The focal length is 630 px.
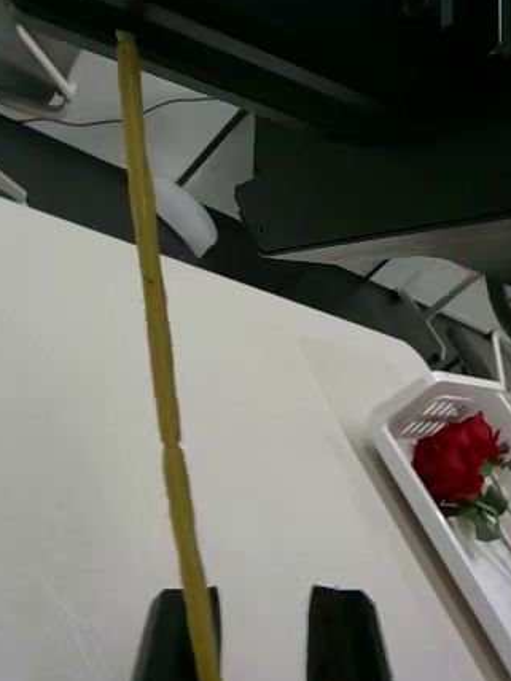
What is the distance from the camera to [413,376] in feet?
3.427

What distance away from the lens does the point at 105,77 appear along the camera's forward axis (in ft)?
6.799

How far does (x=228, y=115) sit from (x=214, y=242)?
50.9cm

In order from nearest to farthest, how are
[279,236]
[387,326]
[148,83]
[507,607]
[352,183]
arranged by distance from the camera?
[352,183] < [279,236] < [507,607] < [148,83] < [387,326]

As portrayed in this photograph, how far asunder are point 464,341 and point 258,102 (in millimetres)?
2752

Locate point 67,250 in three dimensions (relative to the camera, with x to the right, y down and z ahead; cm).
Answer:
(-17.6, -8.5, 58.6)

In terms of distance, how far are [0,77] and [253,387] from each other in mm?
1068

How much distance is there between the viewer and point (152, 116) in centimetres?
227.8

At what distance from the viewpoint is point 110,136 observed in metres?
2.280

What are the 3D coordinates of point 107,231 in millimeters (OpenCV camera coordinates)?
(-504, -375, 2120)

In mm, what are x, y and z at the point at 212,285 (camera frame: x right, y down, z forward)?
(-51, -67, 746)

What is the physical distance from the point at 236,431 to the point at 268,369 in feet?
0.439

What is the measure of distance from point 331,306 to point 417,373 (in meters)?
2.144

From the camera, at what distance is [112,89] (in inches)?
83.40

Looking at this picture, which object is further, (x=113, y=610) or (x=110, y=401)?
(x=110, y=401)

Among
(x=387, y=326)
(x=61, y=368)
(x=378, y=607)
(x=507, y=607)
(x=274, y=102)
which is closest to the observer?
(x=274, y=102)

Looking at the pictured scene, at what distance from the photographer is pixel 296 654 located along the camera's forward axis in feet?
1.539

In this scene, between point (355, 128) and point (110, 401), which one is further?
point (110, 401)

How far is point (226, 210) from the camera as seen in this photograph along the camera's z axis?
2.880 meters

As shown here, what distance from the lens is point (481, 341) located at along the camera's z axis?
274.9 centimetres

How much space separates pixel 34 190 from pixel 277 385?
155.4 cm

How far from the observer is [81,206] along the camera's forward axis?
6.907ft

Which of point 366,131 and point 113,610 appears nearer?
point 366,131
